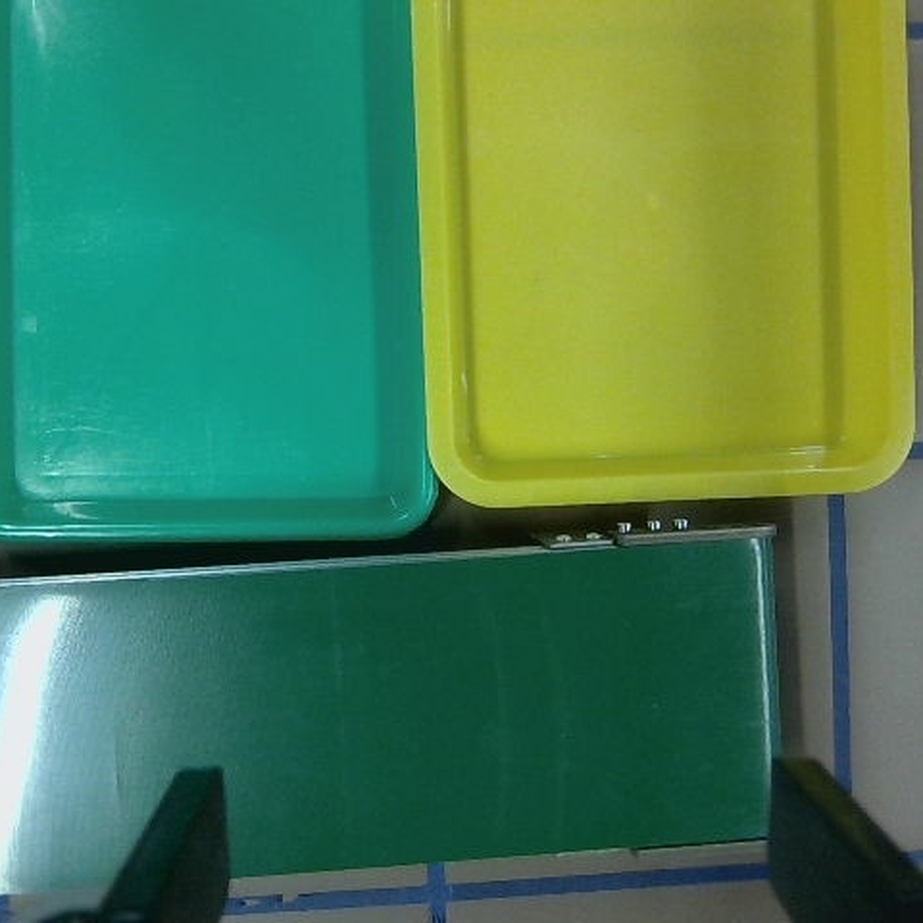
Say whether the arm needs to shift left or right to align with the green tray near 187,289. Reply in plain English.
Relative to the gripper, the green tray near 187,289 is on the left.
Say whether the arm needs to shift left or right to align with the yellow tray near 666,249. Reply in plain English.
Relative to the gripper, the yellow tray near 666,249 is on the right.
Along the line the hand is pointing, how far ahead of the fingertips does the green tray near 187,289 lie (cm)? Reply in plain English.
Moving straight along its axis, the tool tip reaches the level of the green tray near 187,289 after 34.6 cm.
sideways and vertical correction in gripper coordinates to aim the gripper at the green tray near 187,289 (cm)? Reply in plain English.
Aligning the claw with the green tray near 187,289 in gripper coordinates takes 14.5 cm left and 12.2 cm up.
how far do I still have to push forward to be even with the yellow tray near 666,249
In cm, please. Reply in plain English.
The approach-axis offset between the TCP and the yellow tray near 666,249 is 35.9 cm.
